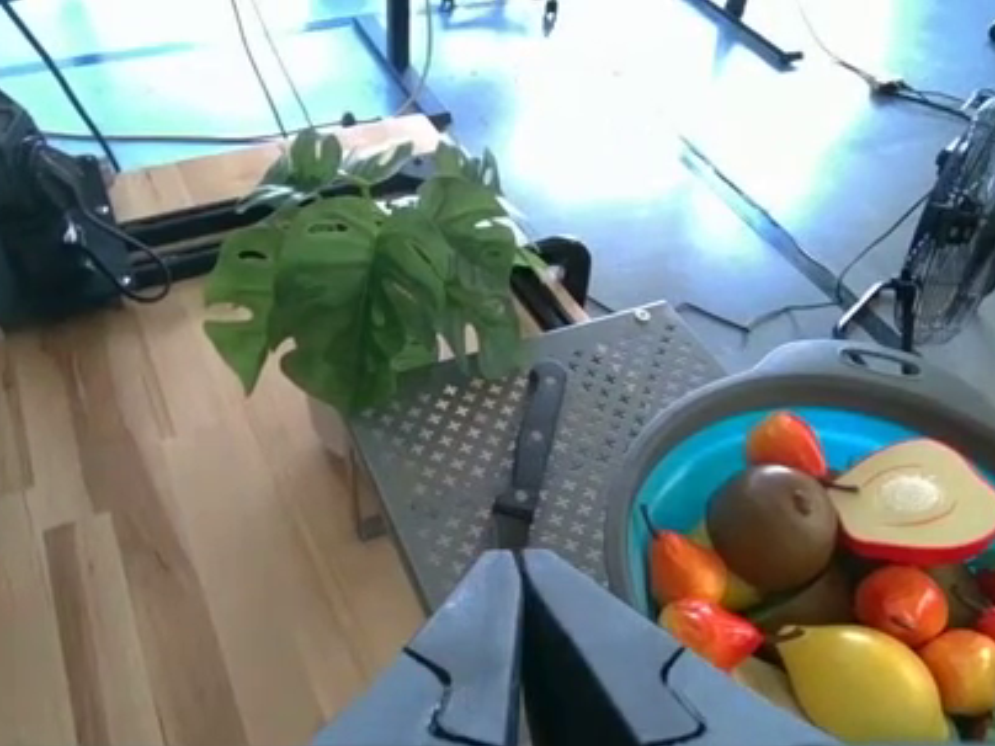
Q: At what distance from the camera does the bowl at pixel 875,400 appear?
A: Close to 34.6 cm.
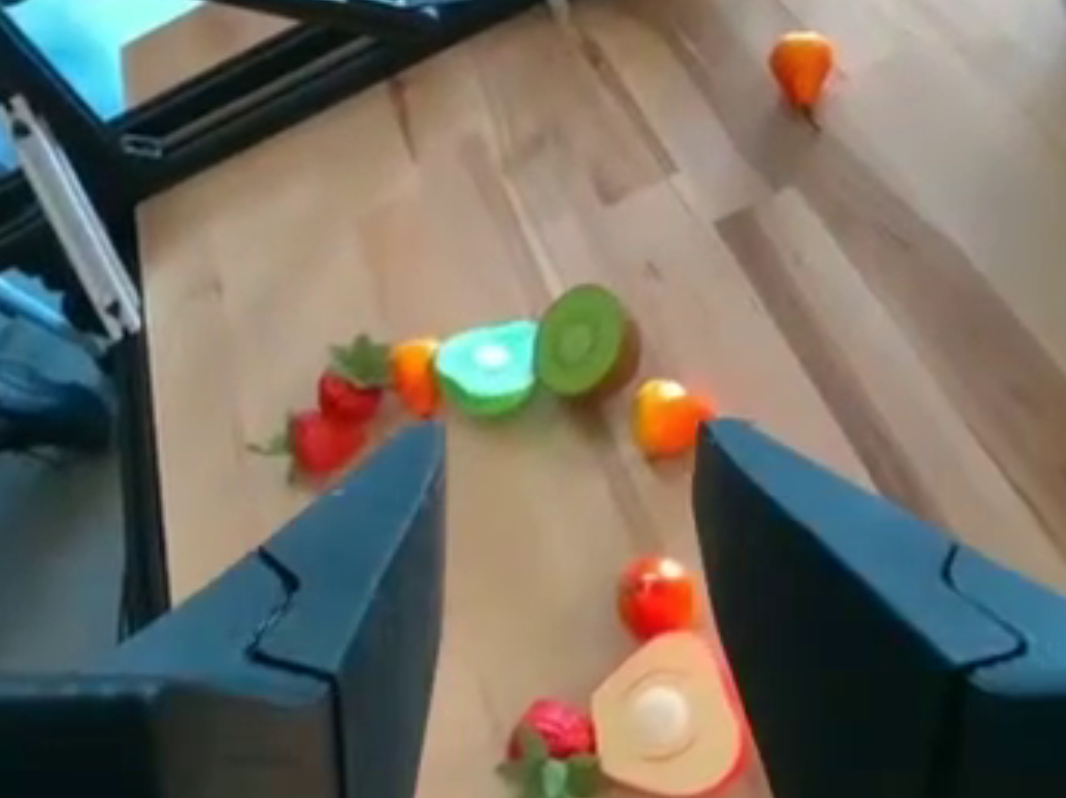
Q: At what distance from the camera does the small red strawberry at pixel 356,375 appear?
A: Close to 48.7 cm.
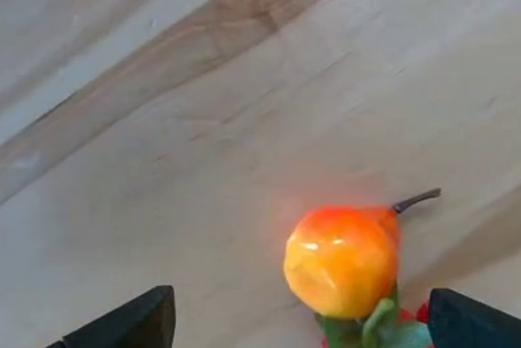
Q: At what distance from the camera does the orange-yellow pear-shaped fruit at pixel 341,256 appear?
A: Close to 10.8 cm.
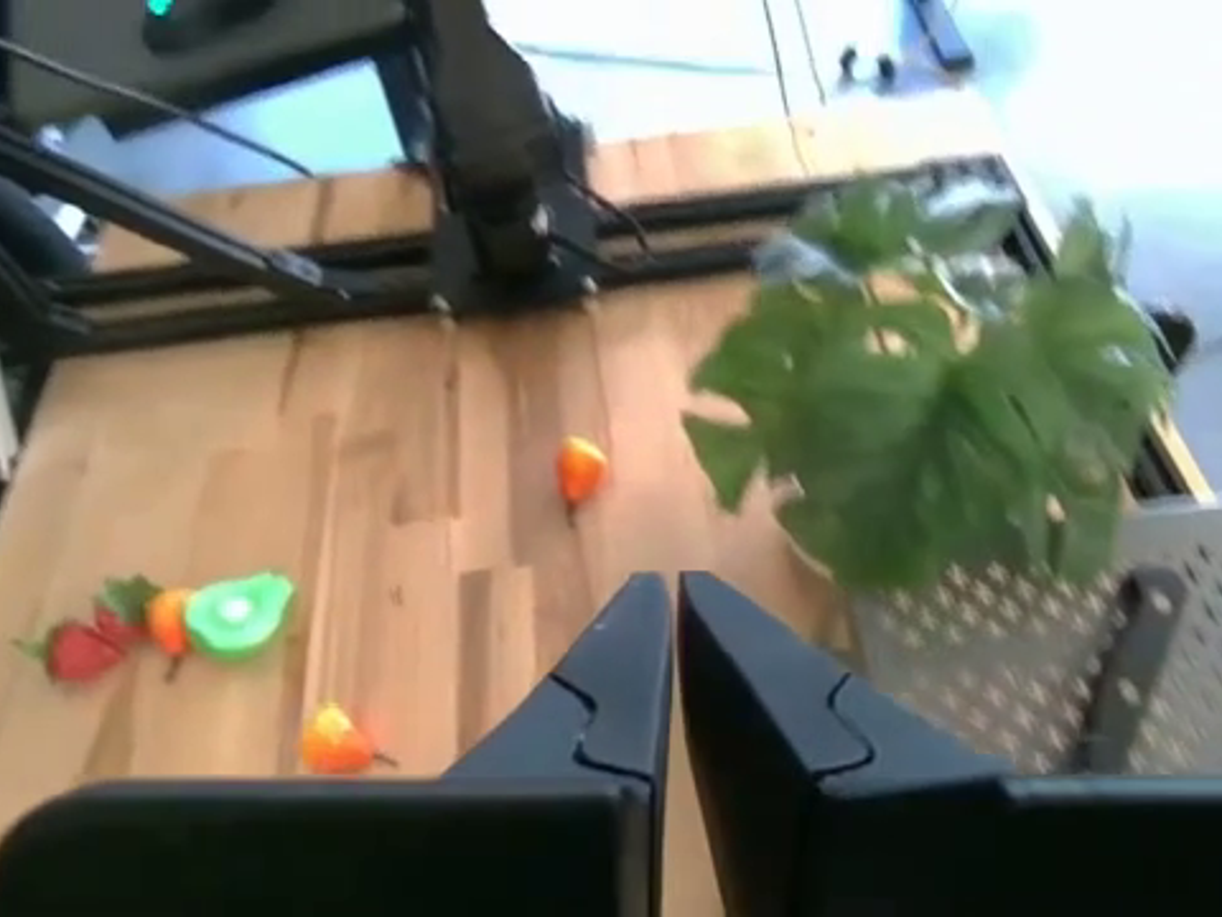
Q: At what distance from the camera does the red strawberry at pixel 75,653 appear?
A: Close to 45.9 cm.
